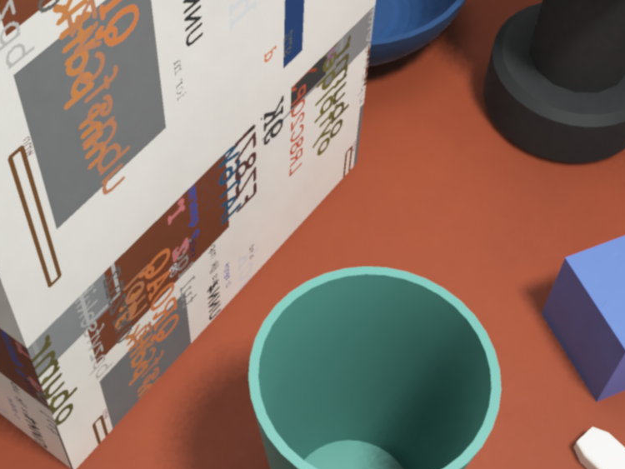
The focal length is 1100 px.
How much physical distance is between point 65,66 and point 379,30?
0.310m

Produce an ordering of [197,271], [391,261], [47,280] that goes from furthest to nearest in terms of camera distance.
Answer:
[391,261] > [197,271] > [47,280]

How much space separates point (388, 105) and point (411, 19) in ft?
0.184

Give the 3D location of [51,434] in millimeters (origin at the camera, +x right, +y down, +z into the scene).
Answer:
(-99, 76, 416)

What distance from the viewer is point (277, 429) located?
15.23 inches

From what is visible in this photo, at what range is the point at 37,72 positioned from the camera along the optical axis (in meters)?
0.277

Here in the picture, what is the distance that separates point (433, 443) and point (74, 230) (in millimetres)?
156

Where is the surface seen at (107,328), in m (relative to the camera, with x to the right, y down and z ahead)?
(-0.073, 0.034, 0.391)

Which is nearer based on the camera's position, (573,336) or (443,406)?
(443,406)

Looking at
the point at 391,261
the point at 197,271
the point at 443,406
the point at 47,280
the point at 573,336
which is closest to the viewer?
the point at 47,280

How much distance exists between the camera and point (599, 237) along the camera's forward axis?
0.509 m

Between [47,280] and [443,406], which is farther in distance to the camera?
[443,406]

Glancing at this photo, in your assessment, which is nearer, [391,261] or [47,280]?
[47,280]

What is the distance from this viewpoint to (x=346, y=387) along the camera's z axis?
413mm

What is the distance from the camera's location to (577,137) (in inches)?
20.17

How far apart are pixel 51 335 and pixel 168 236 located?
0.058m

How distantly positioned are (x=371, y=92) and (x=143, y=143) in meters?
0.231

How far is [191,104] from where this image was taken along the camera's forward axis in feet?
1.162

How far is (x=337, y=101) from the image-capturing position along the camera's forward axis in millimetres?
462

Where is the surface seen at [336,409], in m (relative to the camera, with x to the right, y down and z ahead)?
(0.009, 0.068, 0.424)

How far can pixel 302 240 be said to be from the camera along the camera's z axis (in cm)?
50.2

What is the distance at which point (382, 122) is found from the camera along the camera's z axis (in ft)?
1.780

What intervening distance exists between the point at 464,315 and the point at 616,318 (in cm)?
10.6
